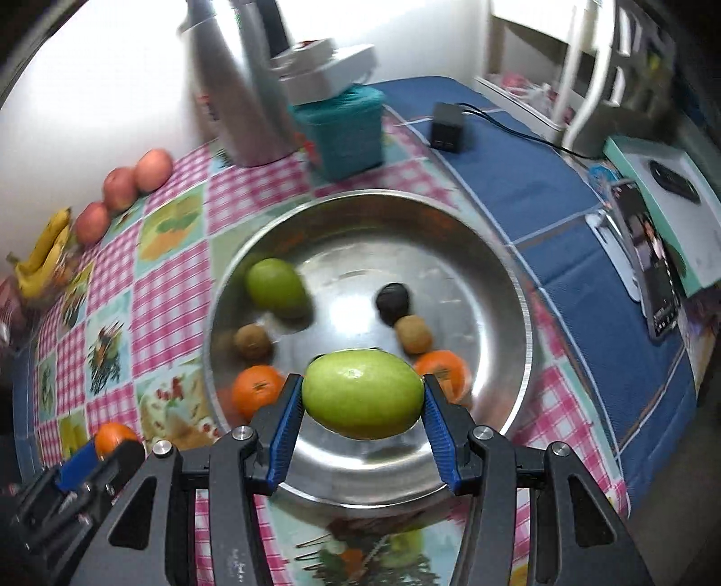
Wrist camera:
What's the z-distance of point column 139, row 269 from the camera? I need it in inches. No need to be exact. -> 10 in
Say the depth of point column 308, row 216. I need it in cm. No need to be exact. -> 22 cm
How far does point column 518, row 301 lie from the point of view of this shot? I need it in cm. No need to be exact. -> 17 cm
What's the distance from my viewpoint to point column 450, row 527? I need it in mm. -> 132 mm
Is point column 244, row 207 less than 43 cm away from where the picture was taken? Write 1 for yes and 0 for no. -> 1
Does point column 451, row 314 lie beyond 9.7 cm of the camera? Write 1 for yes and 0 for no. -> 1
